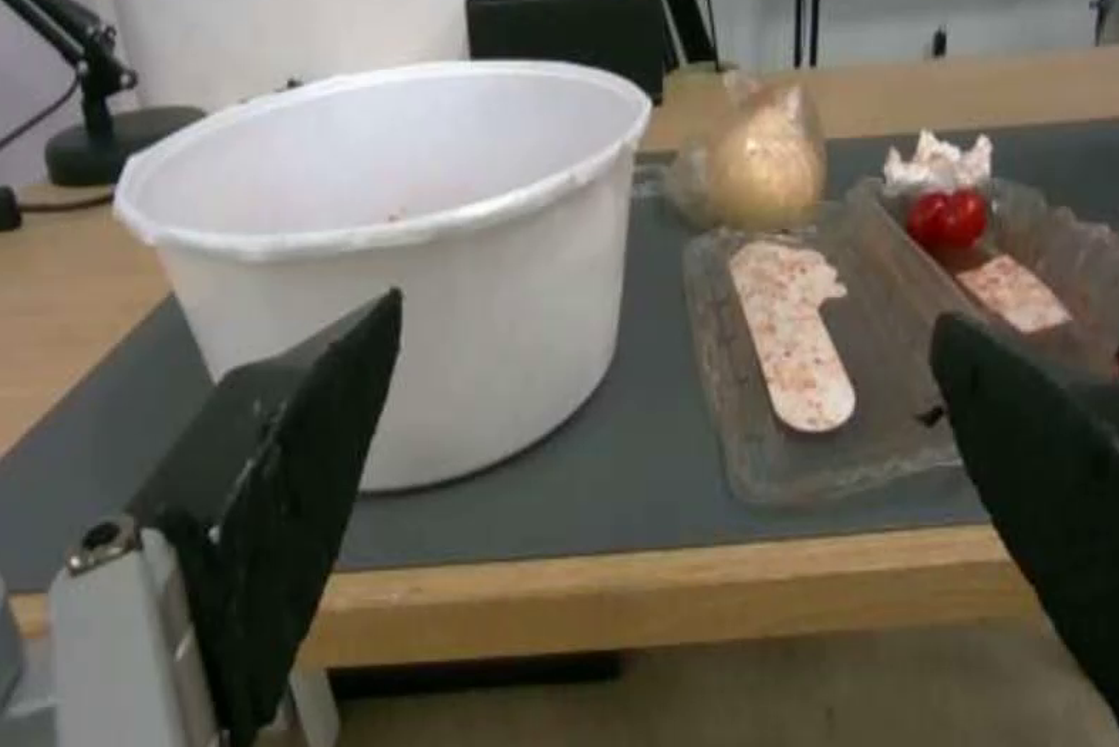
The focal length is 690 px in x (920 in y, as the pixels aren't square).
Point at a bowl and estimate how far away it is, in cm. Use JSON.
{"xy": [398, 245], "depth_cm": 23.3}
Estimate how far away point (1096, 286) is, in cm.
33.1
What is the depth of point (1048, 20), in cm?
300.1
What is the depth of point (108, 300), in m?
0.440
